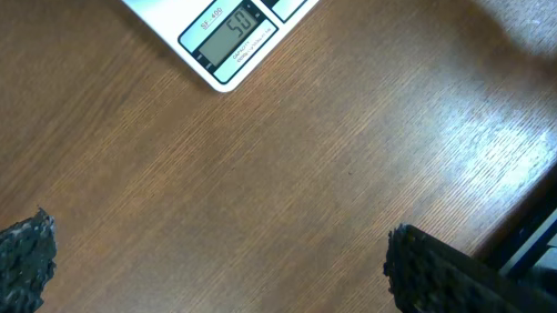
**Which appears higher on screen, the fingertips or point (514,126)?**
In the picture, point (514,126) appears higher than the fingertips.

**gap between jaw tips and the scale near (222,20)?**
About 23.4 centimetres straight-line.

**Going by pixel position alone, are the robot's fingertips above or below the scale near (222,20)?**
In the image, the robot's fingertips are below the scale near (222,20).

